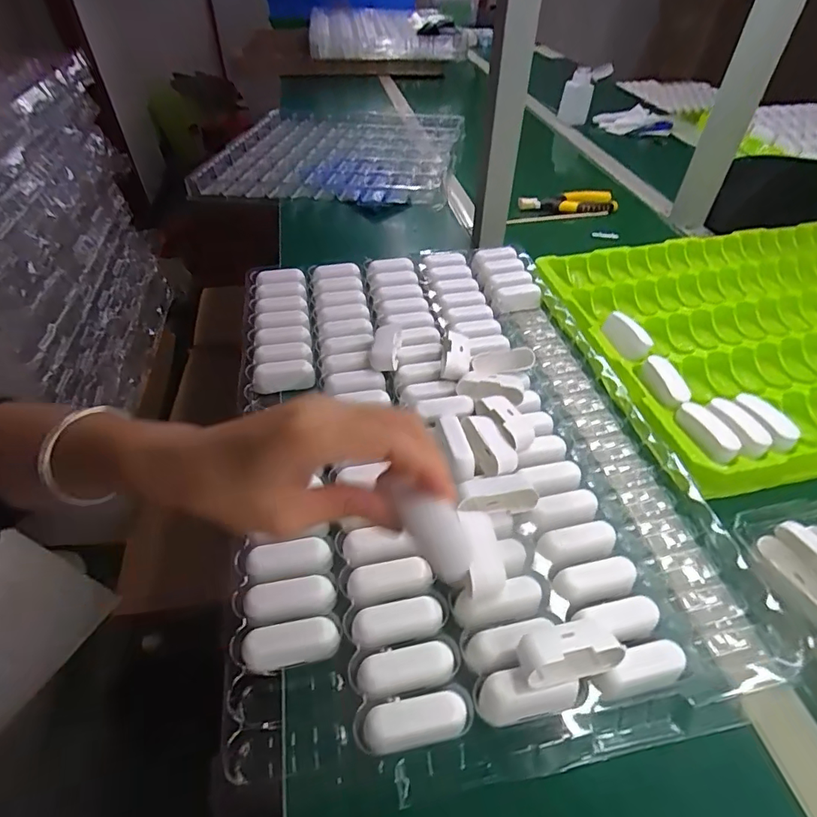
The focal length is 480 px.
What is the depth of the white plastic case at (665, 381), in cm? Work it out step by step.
Opposite edges: (646, 358), (682, 404)
Real size ≈ 5.9 cm
Size in the image = √((682 − 646)² + (404 − 358)²) = 58 px
Depth = focal length × real size / size in the image = 480 × 5.9 / 58 = 48.8 cm
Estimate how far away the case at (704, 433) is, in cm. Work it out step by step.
Opposite edges: (682, 404), (734, 459)
Real size ≈ 7.1 cm
Size in the image = √((734 − 682)² + (459 − 404)²) = 76 px
Depth = focal length × real size / size in the image = 480 × 7.1 / 76 = 44.8 cm
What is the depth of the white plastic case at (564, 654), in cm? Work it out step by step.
Opposite edges: (520, 670), (624, 646)
Real size ≈ 6.8 cm
Size in the image = √((624 − 520)² + (670 − 646)²) = 107 px
Depth = focal length × real size / size in the image = 480 × 6.8 / 107 = 30.5 cm
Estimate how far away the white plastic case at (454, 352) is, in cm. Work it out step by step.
Opposite edges: (459, 333), (454, 381)
Real size ≈ 5.1 cm
Size in the image = √((459 − 454)² + (381 − 333)²) = 48 px
Depth = focal length × real size / size in the image = 480 × 5.1 / 48 = 51.0 cm
